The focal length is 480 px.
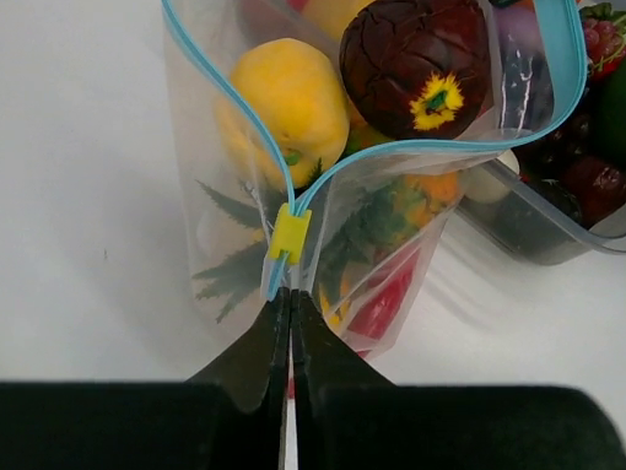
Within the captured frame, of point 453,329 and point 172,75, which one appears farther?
point 172,75

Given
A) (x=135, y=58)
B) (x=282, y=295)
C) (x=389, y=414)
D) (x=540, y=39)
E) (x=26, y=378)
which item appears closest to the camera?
(x=389, y=414)

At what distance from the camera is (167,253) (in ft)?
1.16

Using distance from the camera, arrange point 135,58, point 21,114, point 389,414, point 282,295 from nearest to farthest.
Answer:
point 389,414
point 282,295
point 21,114
point 135,58

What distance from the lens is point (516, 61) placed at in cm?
18.9

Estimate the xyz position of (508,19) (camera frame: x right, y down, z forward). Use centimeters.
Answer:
(7.7, -8.5, 19.0)

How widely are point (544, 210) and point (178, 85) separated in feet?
1.01

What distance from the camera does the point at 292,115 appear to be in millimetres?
192

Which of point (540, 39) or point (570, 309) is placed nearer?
point (540, 39)

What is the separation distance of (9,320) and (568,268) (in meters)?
0.42

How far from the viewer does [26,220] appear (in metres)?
0.35

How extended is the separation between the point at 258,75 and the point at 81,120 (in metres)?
0.27

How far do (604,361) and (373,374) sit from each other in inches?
13.96

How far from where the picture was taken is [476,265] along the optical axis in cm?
38.7

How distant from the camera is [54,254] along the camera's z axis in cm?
33.8

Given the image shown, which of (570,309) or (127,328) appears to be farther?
(570,309)

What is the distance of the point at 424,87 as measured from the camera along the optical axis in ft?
0.60

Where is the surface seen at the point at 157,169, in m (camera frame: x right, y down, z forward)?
(-0.127, -0.053, 0.387)

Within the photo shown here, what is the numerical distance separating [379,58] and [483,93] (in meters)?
0.04

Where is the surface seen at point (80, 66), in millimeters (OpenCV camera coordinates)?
(-211, -153, 428)

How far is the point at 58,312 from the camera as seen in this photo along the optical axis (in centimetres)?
31.8

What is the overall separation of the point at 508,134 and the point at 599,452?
0.569ft

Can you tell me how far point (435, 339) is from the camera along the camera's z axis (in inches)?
13.78
